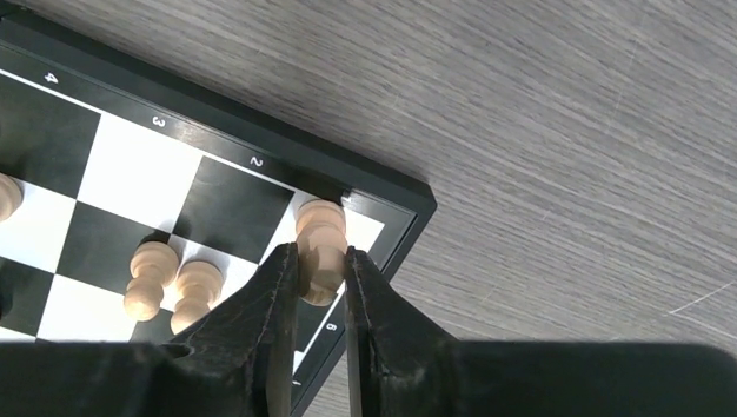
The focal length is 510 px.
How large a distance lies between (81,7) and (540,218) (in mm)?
176

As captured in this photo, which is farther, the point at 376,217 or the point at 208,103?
the point at 376,217

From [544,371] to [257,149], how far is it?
13.5 centimetres

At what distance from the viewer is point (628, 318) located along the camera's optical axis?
0.772ft

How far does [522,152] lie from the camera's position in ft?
0.618

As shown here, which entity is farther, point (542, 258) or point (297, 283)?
point (542, 258)

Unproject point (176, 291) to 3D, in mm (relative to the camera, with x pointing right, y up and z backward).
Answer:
(-69, -30, -179)

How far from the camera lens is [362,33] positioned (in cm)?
16.1

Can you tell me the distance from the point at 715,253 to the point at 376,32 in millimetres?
172

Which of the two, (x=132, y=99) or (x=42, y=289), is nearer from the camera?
(x=132, y=99)

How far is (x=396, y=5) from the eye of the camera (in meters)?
0.158

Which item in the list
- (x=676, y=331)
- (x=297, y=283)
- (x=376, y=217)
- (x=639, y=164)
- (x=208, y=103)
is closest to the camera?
(x=297, y=283)

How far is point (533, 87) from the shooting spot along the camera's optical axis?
17.7 cm

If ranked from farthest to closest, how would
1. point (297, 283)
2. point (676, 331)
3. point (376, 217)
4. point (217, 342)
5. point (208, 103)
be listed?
point (676, 331), point (376, 217), point (208, 103), point (297, 283), point (217, 342)

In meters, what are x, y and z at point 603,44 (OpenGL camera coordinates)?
(0.077, 0.054, -0.172)

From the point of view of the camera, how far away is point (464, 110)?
0.177 metres

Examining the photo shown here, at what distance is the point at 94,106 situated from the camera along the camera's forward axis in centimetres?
14.4

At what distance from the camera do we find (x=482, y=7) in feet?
0.530

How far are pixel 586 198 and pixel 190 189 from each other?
0.482ft

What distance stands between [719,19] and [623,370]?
0.608ft

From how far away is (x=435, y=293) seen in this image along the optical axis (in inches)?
8.48

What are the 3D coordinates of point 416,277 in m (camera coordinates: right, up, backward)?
(0.019, -0.028, -0.210)
